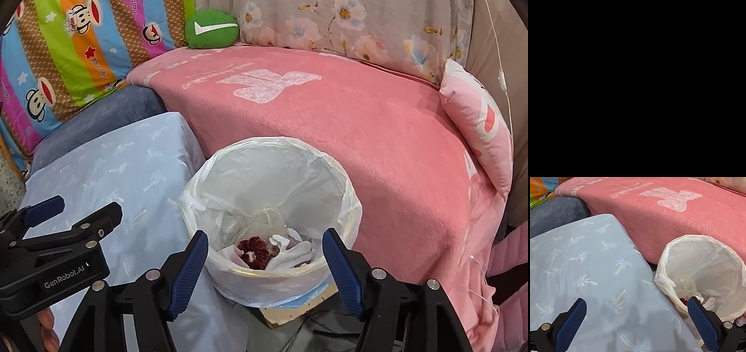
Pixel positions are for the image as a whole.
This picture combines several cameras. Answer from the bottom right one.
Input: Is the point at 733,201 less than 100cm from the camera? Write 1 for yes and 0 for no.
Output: 1
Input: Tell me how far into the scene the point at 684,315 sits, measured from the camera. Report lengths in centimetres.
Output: roughly 21.3cm
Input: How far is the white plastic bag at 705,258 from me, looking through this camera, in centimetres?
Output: roughly 37.5cm
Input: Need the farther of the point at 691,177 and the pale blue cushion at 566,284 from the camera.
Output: the point at 691,177
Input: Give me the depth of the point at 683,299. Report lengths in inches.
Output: roughly 15.2in
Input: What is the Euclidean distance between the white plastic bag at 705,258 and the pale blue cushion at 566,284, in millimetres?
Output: roughly 395mm
